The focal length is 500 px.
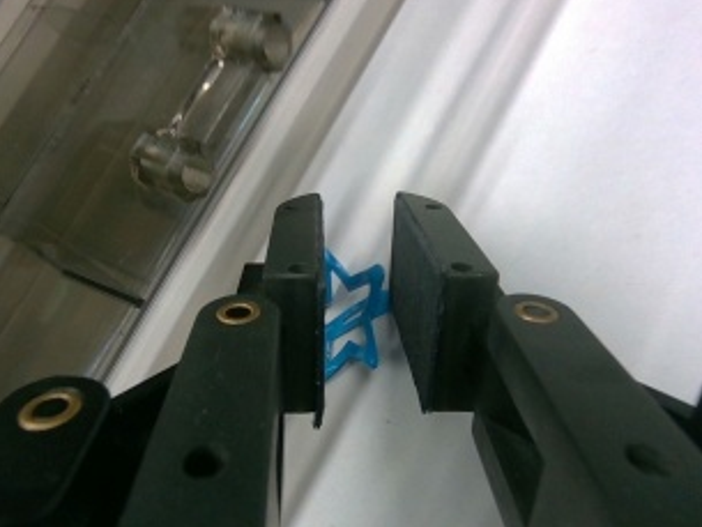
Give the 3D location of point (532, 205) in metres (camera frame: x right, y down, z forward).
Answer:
(0.039, -0.012, 0.111)

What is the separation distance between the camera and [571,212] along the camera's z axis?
107 mm

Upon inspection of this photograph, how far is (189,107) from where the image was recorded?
80 millimetres

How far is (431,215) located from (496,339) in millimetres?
31

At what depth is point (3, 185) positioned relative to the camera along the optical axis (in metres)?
0.104

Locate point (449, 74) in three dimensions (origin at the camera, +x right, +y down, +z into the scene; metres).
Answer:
(0.026, -0.050, 0.133)

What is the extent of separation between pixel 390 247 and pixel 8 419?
8.3 centimetres

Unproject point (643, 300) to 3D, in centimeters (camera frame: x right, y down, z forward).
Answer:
(5.4, 0.7, 9.5)

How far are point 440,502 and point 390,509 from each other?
0.41 inches

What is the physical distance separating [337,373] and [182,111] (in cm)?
6.6

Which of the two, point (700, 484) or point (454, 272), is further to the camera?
point (454, 272)

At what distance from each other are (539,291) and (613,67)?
0.055m

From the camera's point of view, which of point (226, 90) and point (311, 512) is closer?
point (226, 90)

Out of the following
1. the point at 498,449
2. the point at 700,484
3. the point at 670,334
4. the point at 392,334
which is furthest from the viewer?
the point at 392,334

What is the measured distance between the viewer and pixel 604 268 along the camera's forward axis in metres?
0.100

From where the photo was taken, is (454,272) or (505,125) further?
(505,125)

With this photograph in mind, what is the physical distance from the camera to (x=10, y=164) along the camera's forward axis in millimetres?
103

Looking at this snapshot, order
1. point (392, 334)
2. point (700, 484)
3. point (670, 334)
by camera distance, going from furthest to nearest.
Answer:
point (392, 334)
point (670, 334)
point (700, 484)

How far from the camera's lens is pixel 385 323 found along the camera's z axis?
11.4 cm

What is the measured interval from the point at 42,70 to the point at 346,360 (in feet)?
0.293

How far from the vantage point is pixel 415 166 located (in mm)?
126

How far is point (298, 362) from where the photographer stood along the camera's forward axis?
0.081 metres

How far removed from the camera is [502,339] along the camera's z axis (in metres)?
0.070
